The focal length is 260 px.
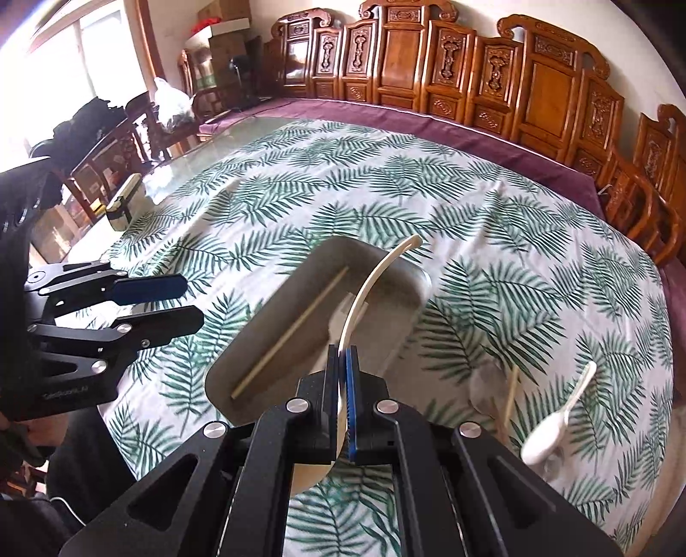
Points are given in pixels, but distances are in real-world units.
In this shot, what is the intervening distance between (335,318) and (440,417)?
14.7 cm

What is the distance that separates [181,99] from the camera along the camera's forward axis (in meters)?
1.181

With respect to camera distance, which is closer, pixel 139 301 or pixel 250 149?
pixel 139 301

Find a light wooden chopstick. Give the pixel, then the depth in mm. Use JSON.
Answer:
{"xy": [511, 399], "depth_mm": 206}

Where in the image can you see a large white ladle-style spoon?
(377, 274)

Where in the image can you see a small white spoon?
(558,420)

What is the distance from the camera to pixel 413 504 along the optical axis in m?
0.042

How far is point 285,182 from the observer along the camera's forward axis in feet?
1.493

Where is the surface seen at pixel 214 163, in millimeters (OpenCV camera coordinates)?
(-327, -325, 567)

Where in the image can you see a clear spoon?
(485, 386)

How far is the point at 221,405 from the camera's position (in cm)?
20.4

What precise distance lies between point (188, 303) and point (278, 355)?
0.512 feet

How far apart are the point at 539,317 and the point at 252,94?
192.6 centimetres

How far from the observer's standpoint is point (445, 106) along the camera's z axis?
0.921m

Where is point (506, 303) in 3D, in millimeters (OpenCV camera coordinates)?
(196, 17, 270)

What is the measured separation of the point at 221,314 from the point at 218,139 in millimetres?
707

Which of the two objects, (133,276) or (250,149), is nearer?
(133,276)

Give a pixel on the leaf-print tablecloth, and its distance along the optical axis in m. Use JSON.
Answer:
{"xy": [493, 223], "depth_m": 0.353}

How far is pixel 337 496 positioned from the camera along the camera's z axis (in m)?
0.175

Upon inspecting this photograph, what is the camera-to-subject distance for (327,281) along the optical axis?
301 millimetres

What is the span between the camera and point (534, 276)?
28.9cm

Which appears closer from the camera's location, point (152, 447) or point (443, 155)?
point (152, 447)
